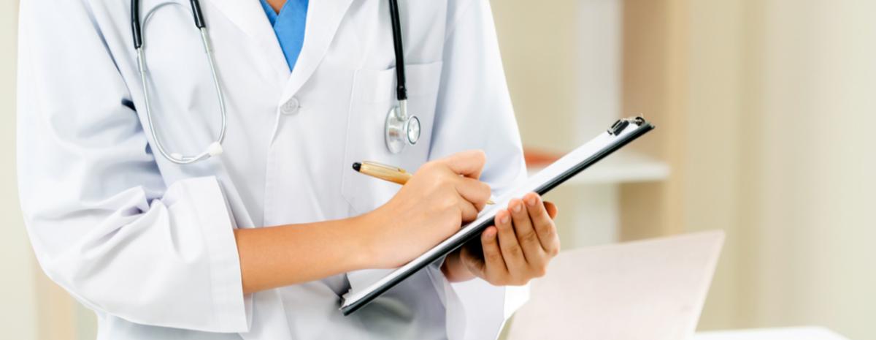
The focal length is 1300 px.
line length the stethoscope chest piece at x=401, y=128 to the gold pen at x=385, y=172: 10.5 centimeters
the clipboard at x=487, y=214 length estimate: 29.6 centimeters
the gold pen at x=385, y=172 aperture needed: 1.2 centimeters
